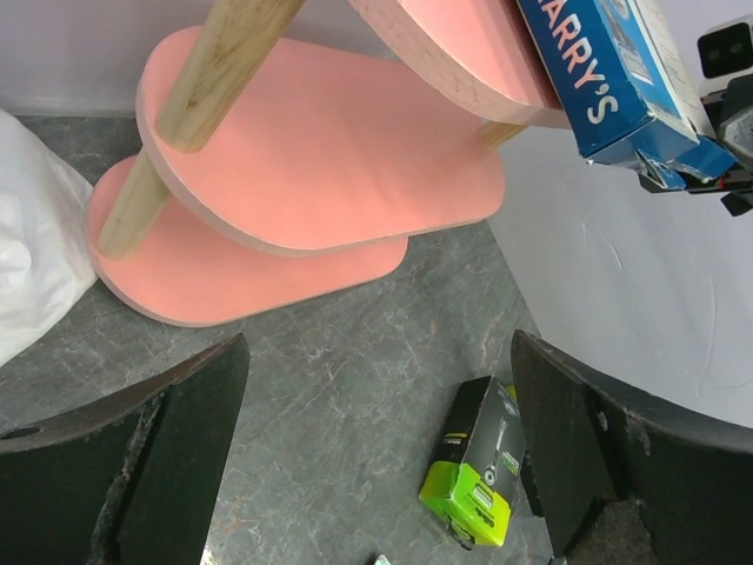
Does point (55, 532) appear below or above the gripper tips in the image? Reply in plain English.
In the image, point (55, 532) is below the gripper tips.
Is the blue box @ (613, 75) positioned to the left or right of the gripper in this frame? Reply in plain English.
The side of the gripper that the blue box @ (613, 75) is on is the right.
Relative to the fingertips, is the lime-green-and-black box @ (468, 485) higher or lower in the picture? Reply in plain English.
In the picture, the lime-green-and-black box @ (468, 485) appears lower than the fingertips.
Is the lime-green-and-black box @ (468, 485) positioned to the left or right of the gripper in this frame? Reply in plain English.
The side of the gripper that the lime-green-and-black box @ (468, 485) is on is the right.
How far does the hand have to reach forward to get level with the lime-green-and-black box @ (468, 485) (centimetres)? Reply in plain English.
The fingertips would come level with the lime-green-and-black box @ (468, 485) after a forward move of 7.7 cm.
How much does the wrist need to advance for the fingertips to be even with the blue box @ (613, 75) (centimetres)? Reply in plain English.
In the gripper's forward direction, the gap from the tips to the blue box @ (613, 75) measures 11.1 cm.
